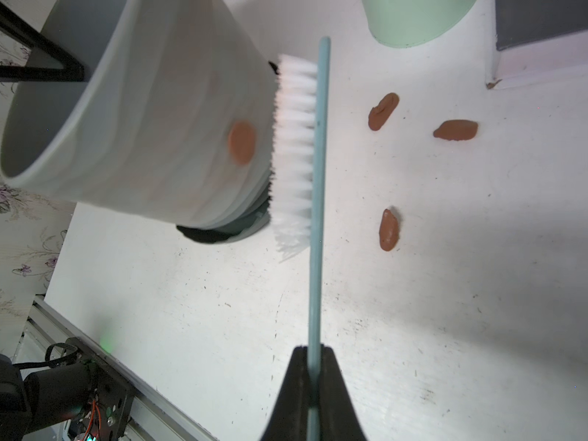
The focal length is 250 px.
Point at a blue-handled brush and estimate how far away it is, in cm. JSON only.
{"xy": [297, 189], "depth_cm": 9.4}
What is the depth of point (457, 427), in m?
0.166
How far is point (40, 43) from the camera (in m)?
0.207
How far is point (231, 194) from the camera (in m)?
0.219
